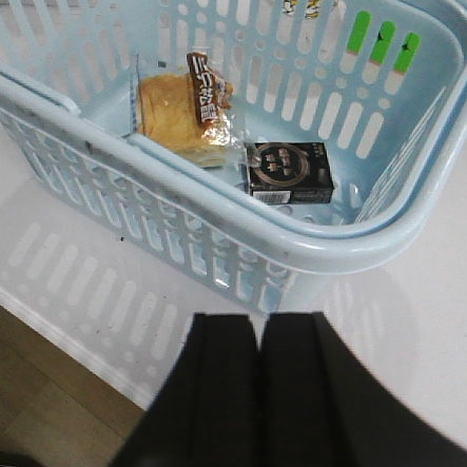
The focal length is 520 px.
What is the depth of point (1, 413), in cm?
109.3
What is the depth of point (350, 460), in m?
0.068
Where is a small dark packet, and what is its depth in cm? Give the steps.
Position in the image: (285, 172)
Endpoints: (247, 173), (330, 173)
Size in pixels = 330 - 247 = 83 px
Actual size ~ 7.1 cm
Distance from the camera = focal length * actual size / size in pixels = 520 * 7.1 / 83 = 44.5 cm
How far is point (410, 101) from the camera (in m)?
0.382
